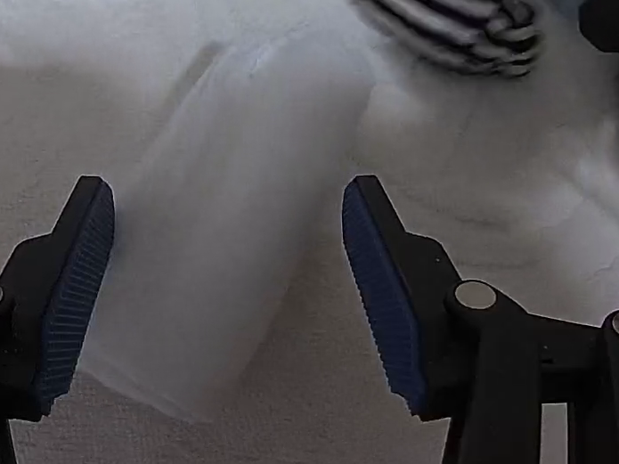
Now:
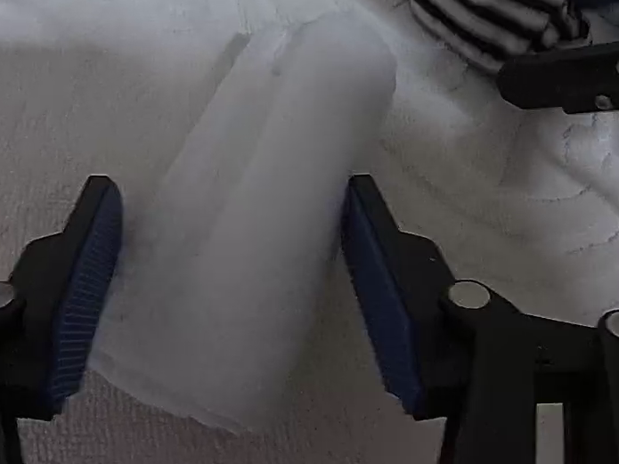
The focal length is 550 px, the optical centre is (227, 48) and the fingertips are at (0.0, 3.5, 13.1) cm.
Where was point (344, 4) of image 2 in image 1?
[298, 5]
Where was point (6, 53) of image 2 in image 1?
out of view
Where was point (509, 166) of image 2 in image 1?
[460, 153]
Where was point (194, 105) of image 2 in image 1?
[156, 108]
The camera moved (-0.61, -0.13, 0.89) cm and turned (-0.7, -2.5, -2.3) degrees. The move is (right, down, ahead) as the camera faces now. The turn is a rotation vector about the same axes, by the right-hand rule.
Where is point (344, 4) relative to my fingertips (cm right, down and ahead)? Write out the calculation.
In image 1: (298, 5)
Lens distortion: too large to triangulate
Depth: about 18.4 cm
Right of the camera = (x - centre x) * depth / focal length = (344 - 227) * 18.4 / 550 = 3.9 cm
Down from the camera = (y - centre y) * depth / focal length = (4 - 48) * 18.4 / 550 = -1.5 cm
Offset = (right, down, depth) - fingertips = (3.9, -1.5, 18.4) - (0.0, 3.5, 13.1) = (3.9, -5.0, 5.3) cm
Between the fingers? no
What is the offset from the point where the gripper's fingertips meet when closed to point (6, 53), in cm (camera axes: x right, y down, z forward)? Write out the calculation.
In image 1: out of view, so can't triangulate
Depth: about 14.9 cm
Right of the camera: about -6.3 cm
Down from the camera: about 0.2 cm
Offset = (right, down, depth) - fingertips = (-6.3, 0.2, 14.9) - (0.0, 3.5, 13.1) = (-6.3, -3.3, 1.8) cm
Between the fingers? no
